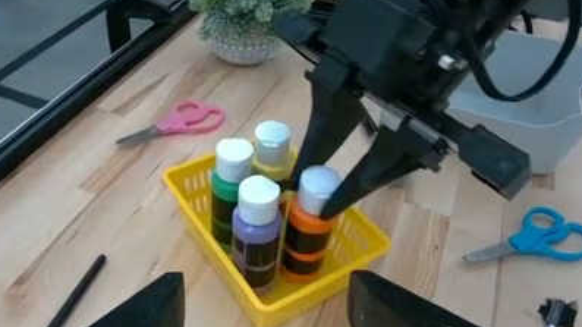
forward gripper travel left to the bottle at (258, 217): 7.6 in
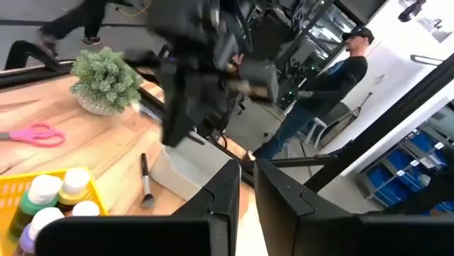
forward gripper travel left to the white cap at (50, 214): 3.7 in
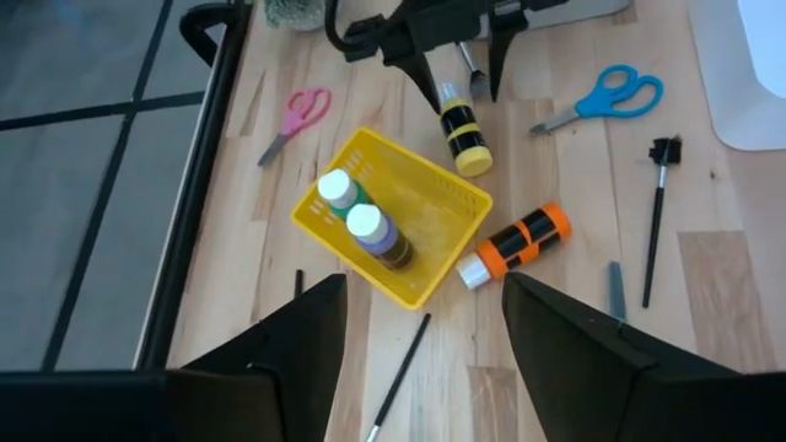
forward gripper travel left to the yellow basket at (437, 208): 10.9 in
